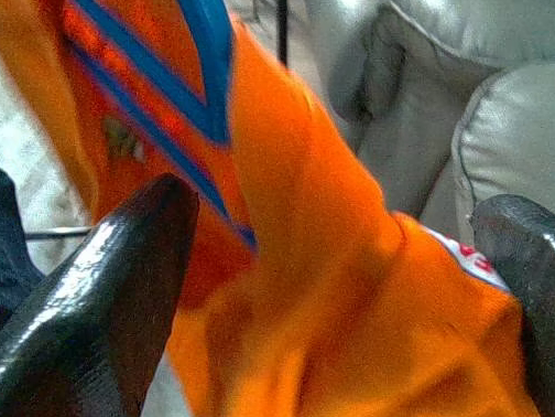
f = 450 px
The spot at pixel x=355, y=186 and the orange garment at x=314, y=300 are 0.024 meters apart.
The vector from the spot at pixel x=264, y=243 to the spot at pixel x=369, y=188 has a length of 0.022 meters.
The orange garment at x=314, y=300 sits 0.088 meters from the camera.
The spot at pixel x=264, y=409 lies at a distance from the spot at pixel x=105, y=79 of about 0.093 meters.
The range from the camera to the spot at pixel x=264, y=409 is 0.095 meters.
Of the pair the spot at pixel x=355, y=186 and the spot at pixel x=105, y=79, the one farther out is the spot at pixel x=105, y=79.
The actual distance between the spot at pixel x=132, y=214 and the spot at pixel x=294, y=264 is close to 0.031 meters.
